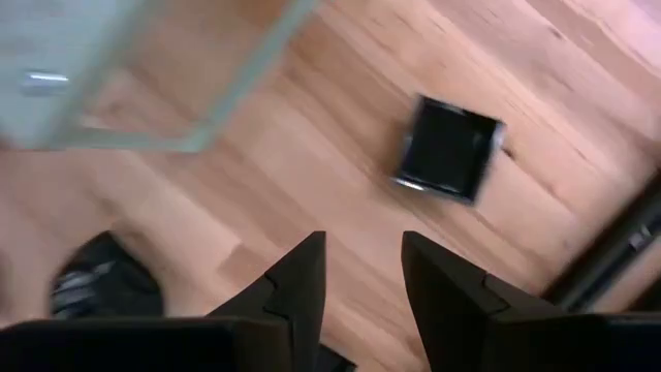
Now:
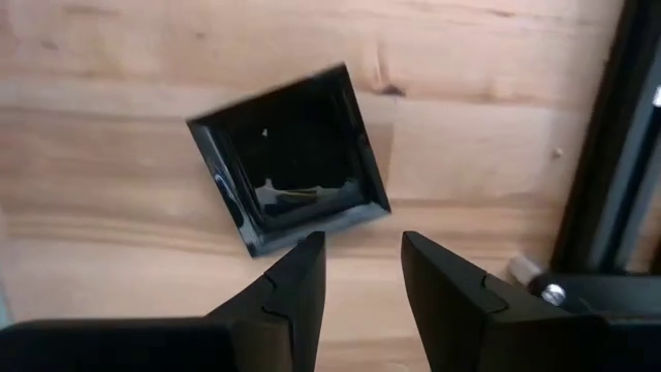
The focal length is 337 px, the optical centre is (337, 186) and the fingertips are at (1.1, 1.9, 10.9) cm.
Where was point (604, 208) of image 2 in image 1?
[575, 286]
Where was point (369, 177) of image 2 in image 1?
[473, 182]
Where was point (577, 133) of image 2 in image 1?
[582, 239]
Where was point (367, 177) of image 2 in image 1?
[472, 182]
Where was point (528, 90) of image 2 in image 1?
[571, 199]
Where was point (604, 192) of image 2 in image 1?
[579, 279]
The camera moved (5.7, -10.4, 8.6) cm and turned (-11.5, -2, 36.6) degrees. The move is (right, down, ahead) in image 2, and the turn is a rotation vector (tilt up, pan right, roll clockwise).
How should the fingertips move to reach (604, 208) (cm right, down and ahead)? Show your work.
Same point in image 1: (575, 286)
Lens distortion: small
Without the rotation = (575, 286) rotated by (11.5, 2, -36.6) degrees = (586, 53)
Shift in y = 53 - 208 = -155 px
Pixels from centre = 53 - 186 = -133 px
Depth = (focal length · move down - pixels from centre · move ahead) / shift = (337 · (-10.4) - (-133) · 8.6) / (-155) = (-3504.8 - (-1143.8)) / (-155) = -2361 / (-155) = 15.2 cm
Right of the camera ≈ 12.3 cm
Down from the camera ≈ 1.0 cm
From the fingertips = (right, down, depth) - fingertips = (12.3, 1.0, 15.2) - (1.1, 1.9, 10.9) = (11.2, -0.9, 4.3) cm
Would closing now pinch that exact spot? no
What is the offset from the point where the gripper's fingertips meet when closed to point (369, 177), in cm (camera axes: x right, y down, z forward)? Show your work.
Same point in image 1: (473, 182)
Lens distortion: small
Without the rotation = (473, 182) rotated by (11.5, 2, -36.6) degrees = (440, 27)
Shift in y = 27 - 177 = -150 px
Pixels from centre = 27 - 186 = -159 px
Depth = (focal length · move down - pixels from centre · move ahead) / shift = (337 · (-10.4) - (-159) · 8.6) / (-150) = (-3504.8 - (-1367.4)) / (-150) = -2137.4 / (-150) = 14.2 cm
Right of the camera = (x - centre x) · depth / focal length = (369 - 337) · 14.2 / 337 = 1.3 cm
Down from the camera = (y - centre y) · depth / focal length = (177 - 186) · 14.2 / 337 = -0.4 cm
From the fingertips = (right, down, depth) - fingertips = (1.3, -0.4, 14.2) - (1.1, 1.9, 10.9) = (0.2, -2.3, 3.3) cm
Would closing now pinch that exact spot? no
